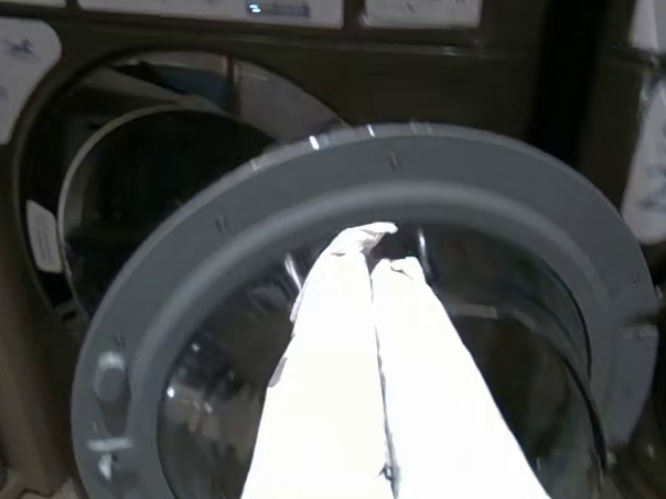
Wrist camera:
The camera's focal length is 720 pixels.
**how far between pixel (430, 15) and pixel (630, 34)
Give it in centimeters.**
16.1

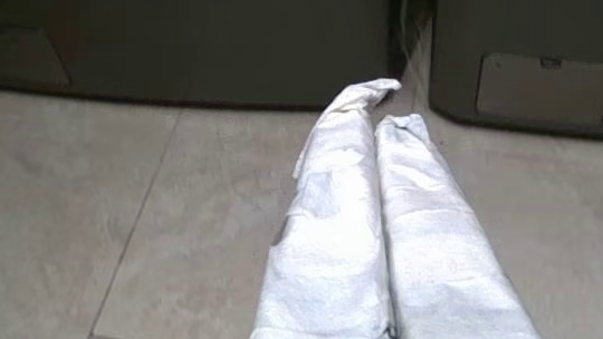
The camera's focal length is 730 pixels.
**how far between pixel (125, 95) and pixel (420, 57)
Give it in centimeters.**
43.0

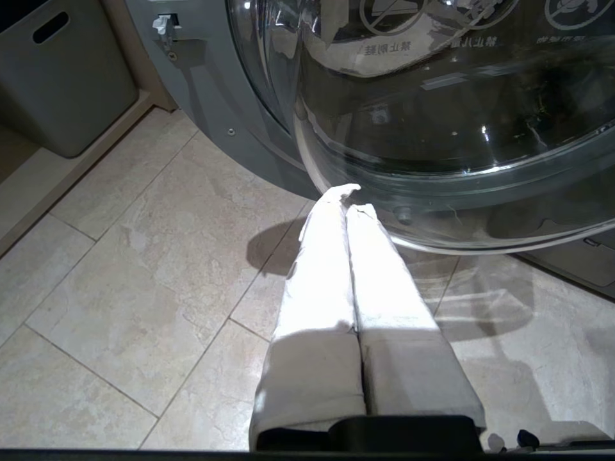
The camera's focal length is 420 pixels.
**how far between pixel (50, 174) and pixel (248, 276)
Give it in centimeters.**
49.3

